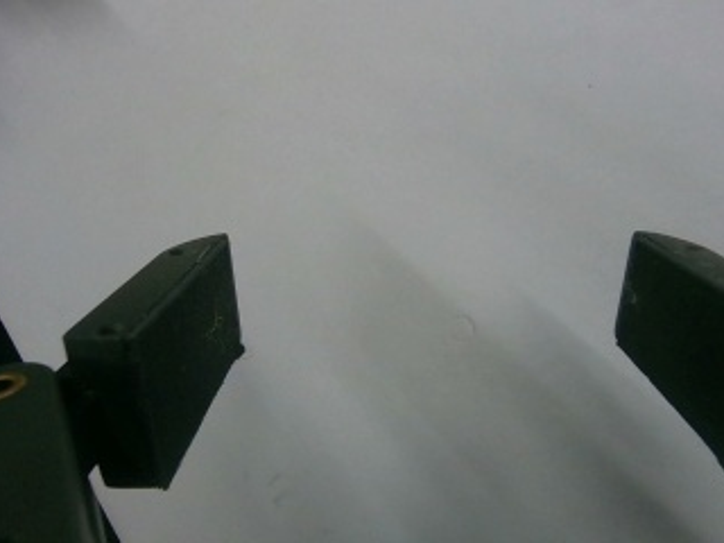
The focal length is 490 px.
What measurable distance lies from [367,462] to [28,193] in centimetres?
16.8

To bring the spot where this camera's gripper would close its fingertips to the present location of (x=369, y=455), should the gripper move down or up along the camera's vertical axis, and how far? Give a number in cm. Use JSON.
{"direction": "down", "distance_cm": 4.0}

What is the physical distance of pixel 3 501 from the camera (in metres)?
0.055

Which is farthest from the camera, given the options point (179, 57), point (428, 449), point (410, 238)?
point (179, 57)

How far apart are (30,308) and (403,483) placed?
0.450 ft

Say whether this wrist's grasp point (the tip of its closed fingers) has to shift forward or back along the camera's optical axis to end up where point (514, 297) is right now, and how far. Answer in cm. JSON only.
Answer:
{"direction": "forward", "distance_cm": 1.9}

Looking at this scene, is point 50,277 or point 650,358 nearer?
point 650,358

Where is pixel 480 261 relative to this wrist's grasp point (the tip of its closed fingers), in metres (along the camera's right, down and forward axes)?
(0.018, -0.009, 0.026)

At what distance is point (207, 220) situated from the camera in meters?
0.169

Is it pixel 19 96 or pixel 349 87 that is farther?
pixel 19 96

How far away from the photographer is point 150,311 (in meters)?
0.076

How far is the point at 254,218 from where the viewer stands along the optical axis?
16.5 cm

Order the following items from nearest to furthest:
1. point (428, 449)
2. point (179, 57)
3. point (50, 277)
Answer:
point (428, 449) → point (50, 277) → point (179, 57)

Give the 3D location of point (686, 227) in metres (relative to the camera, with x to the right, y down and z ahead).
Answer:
(0.088, -0.012, 0.127)

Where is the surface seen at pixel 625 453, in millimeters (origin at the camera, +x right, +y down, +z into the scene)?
(61, 42, 109)

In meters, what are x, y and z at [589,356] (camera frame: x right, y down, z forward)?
(0.057, 0.021, 0.120)

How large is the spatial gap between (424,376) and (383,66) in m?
0.115

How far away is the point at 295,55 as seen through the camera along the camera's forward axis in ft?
0.635

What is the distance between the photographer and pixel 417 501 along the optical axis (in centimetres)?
11.6

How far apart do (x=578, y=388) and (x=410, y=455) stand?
0.146ft

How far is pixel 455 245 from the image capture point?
0.142m

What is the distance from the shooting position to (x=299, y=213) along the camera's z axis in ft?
0.528

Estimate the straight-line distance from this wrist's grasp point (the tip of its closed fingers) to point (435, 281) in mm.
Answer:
28

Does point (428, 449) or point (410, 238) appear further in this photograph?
point (410, 238)

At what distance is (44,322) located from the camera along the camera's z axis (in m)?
0.167

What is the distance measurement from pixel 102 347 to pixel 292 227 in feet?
0.305
